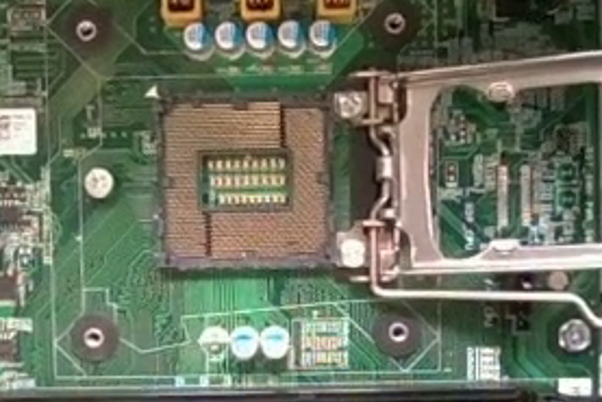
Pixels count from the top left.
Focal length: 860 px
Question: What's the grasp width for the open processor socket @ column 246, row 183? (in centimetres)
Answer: About 4.0 centimetres across.

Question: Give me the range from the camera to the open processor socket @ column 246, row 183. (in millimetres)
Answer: Around 210 millimetres.

